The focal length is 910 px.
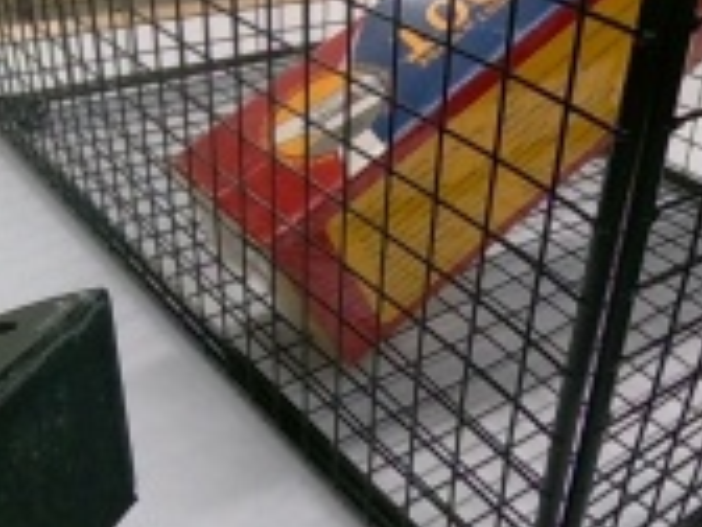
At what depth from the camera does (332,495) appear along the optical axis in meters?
0.21

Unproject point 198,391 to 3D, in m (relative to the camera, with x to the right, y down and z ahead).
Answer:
(-0.039, 0.034, 0.244)

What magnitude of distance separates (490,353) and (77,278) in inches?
5.05

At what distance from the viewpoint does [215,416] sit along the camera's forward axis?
0.773 feet

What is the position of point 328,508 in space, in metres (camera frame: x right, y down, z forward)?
(-0.005, 0.056, 0.208)

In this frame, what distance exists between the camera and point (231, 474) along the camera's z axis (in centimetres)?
21.8

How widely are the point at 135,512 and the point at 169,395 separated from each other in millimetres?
40

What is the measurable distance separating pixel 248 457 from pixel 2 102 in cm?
21.7

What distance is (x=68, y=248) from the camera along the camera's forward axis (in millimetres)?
305

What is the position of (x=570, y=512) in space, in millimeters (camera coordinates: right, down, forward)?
(36, 41, 143)

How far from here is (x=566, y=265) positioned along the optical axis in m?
0.30

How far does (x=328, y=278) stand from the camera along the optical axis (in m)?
0.22

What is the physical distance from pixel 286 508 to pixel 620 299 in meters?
0.11

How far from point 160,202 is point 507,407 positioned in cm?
15.4

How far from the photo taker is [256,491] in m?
0.21

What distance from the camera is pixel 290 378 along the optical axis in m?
0.25

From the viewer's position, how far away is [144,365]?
0.832 ft
